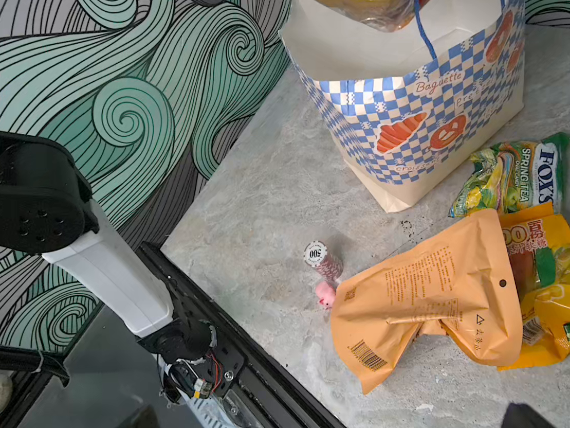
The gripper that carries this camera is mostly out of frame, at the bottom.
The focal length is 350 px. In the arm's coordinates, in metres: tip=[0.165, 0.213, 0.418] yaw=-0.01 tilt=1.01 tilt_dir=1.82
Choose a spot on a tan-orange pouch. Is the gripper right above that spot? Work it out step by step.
Tan-orange pouch: pixel (425, 296)
Spot straight below the gripper: (451, 424)
Gap right in the image ≈ -0.002 m
Gap up in the image ≈ 0.130 m
Image right, in the arm's axes = (cos(yaw), sin(yaw)) = (cos(-0.01), sin(-0.01)) = (1.000, -0.010)
Image up, in the arm's axes = (-sin(yaw), cos(yaw)) = (0.010, 1.000)
Move = gap right · image right + gap up · image up = -0.002 · (1.000, -0.010) + 0.130 · (0.010, 1.000) = (-0.001, 0.130) m
Target = tip + move = (0.165, 0.213) + (-0.001, 0.130) = (0.164, 0.343) m
Distance to move = √((-0.001)² + 0.130²) = 0.130 m
Lined up (within 0.02 m)? 0.130 ≥ 0.02, so no
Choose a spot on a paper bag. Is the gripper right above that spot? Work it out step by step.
Paper bag: pixel (405, 98)
Spot straight below the gripper: (451, 424)
Gap right in the image ≈ 0.020 m (measured in the arm's xy plane; from this camera angle, the point appears left of the landing spot)
Gap up in the image ≈ 0.270 m
Image right, in the arm's axes = (cos(yaw), sin(yaw)) = (cos(-0.01), sin(-0.01)) = (1.000, -0.010)
Image up, in the arm's axes = (-sin(yaw), cos(yaw)) = (0.010, 1.000)
Move = gap right · image right + gap up · image up = 0.020 · (1.000, -0.010) + 0.270 · (0.010, 1.000) = (0.023, 0.270) m
Target = tip + move = (0.165, 0.213) + (0.023, 0.270) = (0.188, 0.483) m
Distance to move = √(0.023² + 0.270²) = 0.271 m
Lined up (within 0.02 m)? 0.271 ≥ 0.02, so no
